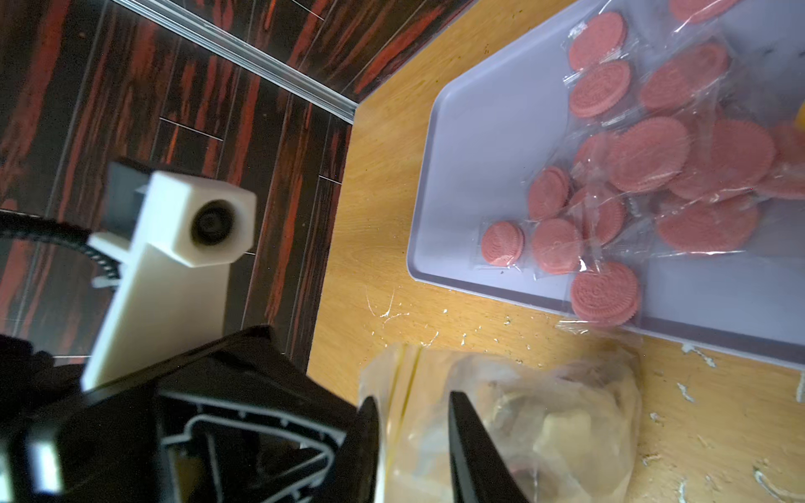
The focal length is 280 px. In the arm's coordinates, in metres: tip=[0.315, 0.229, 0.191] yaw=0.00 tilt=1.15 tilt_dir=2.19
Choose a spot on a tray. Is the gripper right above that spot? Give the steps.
Tray: pixel (728, 302)
Where the gripper would land: (409, 409)
Offset right in the image ≈ 0.068 m
Offset up in the image ≈ 0.046 m
Image right, in the arm's axes = (cos(yaw), sin(yaw)) = (cos(0.00), sin(0.00)) = (1.000, 0.000)
Image up, in the arm's axes = (-sin(yaw), cos(yaw)) = (0.000, 1.000)
Move = offset right × image right + offset up × image up = 0.068 × (1.000, 0.000) + 0.046 × (0.000, 1.000) = (0.068, 0.046) m
Goal = tip + move = (0.315, 0.229) + (0.068, 0.046) = (0.383, 0.275) m
Distance to move = √(0.068² + 0.046²) = 0.082 m
Lined up (within 0.02 m)? 0.082 ≥ 0.02, so no
